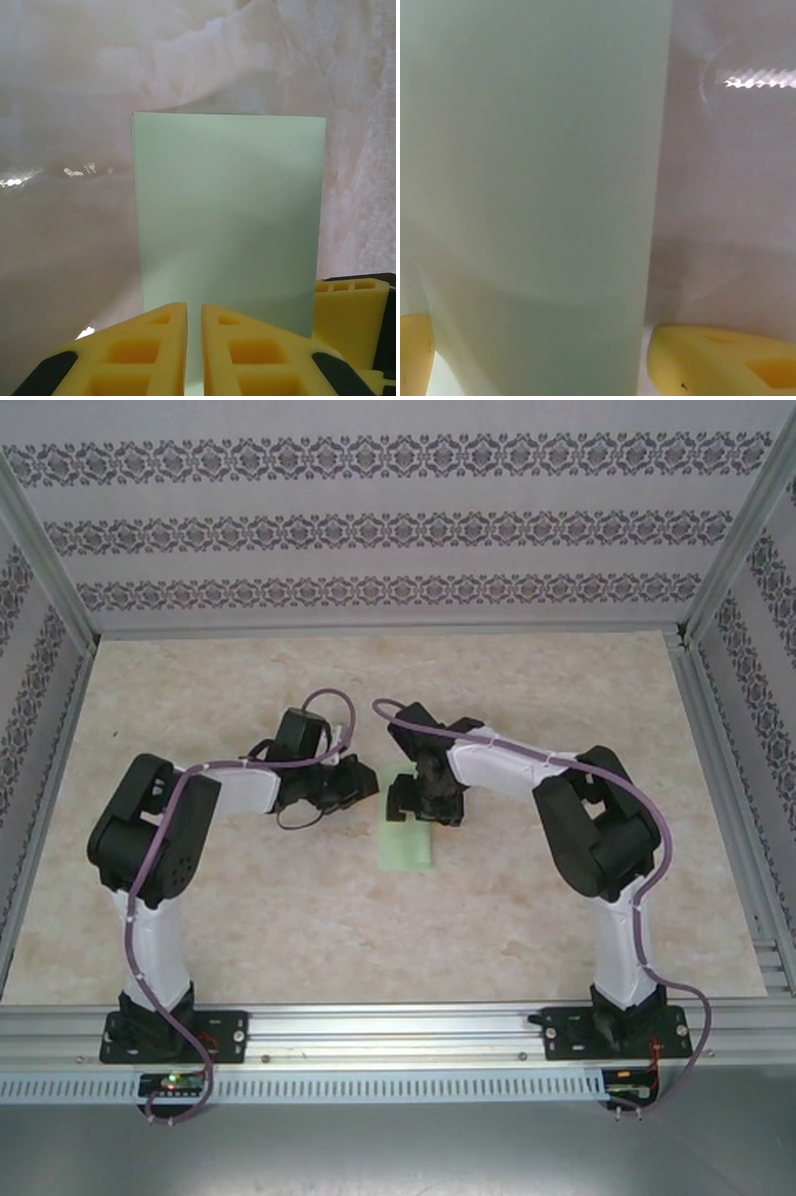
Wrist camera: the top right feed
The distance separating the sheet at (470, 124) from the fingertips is 6 cm.
